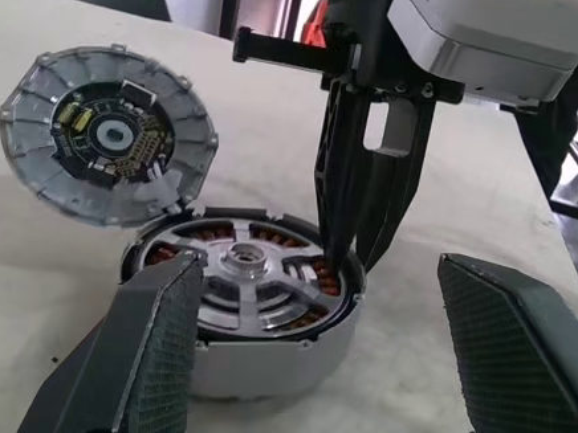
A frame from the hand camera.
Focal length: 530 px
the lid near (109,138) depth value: 20.3 cm
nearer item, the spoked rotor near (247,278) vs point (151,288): point (151,288)
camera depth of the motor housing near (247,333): 17.0 cm
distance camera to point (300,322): 18.0 cm
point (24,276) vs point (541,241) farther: point (541,241)
